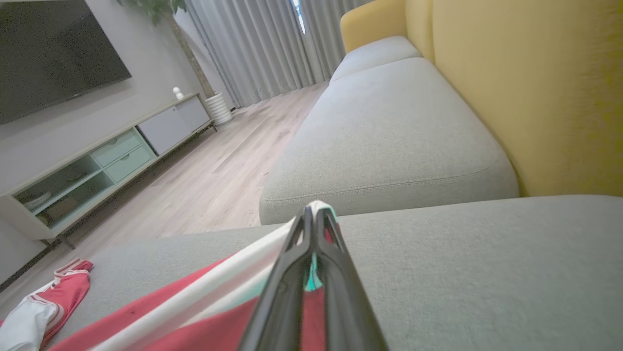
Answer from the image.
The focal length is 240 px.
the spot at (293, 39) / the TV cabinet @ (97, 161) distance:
267.3cm
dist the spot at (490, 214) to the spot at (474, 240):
5.8cm
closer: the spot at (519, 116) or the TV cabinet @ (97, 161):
the spot at (519, 116)
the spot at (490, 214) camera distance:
30.2cm
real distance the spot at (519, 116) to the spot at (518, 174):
10.7cm
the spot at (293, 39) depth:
316.2cm
